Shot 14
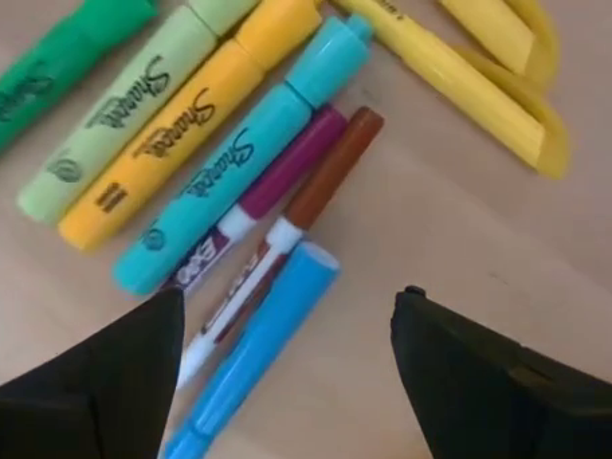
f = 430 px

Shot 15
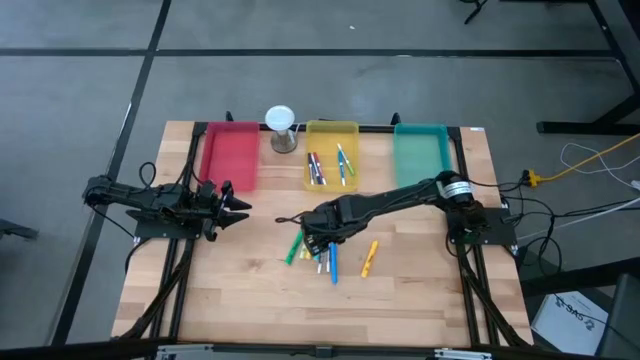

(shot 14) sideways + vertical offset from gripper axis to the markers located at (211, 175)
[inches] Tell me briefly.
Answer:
The move is 1.0 inches to the left and 1.0 inches up.
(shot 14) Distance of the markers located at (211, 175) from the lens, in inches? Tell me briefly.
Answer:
Looks like 6.0 inches.
